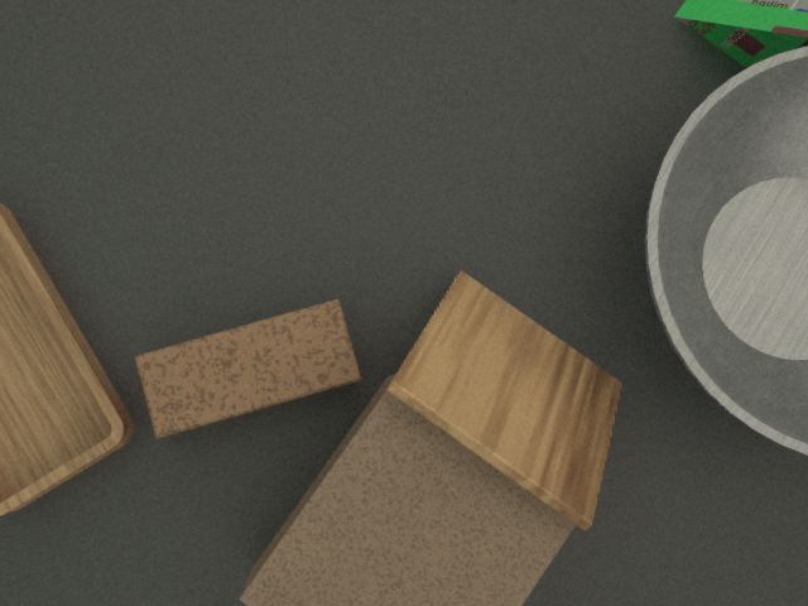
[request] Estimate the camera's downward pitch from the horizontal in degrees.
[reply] approx. 82 deg
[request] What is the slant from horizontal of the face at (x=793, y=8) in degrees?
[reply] approx. 42 deg
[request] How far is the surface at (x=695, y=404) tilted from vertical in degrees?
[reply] approx. 90 deg
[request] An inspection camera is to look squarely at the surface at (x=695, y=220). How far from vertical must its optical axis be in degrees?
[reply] approx. 41 deg
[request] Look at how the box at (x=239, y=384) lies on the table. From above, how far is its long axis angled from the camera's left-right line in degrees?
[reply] approx. 16 deg
